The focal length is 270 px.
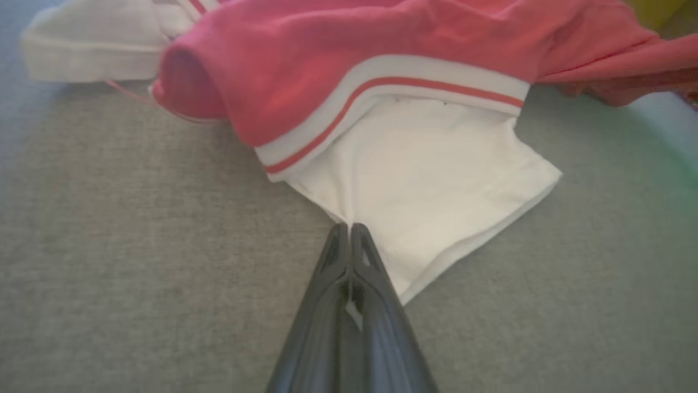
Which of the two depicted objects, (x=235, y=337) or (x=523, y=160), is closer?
(x=235, y=337)

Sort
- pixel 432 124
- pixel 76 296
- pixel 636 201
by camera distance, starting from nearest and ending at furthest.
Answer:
pixel 76 296 → pixel 432 124 → pixel 636 201

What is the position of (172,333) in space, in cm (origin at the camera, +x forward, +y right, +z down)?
(8.0, -5.4, 4.6)

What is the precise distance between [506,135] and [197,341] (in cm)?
17.0

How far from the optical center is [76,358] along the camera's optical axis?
7.2 centimetres

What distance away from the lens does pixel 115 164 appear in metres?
0.102

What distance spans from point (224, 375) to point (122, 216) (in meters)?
0.066

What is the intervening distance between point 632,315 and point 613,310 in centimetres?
1.4

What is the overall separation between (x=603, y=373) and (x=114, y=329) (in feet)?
0.625

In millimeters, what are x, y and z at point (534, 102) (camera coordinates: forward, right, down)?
(193, 139, -63)

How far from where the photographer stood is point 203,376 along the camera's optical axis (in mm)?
77

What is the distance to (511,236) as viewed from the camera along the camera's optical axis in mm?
128

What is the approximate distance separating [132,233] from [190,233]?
0.019 metres

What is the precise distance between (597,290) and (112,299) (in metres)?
0.206

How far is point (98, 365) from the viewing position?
72 mm

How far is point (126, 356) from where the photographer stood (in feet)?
0.246

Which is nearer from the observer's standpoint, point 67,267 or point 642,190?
point 67,267

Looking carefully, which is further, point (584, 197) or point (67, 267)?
point (584, 197)

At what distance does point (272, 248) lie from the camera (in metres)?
0.100

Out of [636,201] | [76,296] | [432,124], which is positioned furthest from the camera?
[636,201]

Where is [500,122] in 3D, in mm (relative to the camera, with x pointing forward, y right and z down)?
(150, 88, -37)

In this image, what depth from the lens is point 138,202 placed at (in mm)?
97

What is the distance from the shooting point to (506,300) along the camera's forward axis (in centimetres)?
11.2
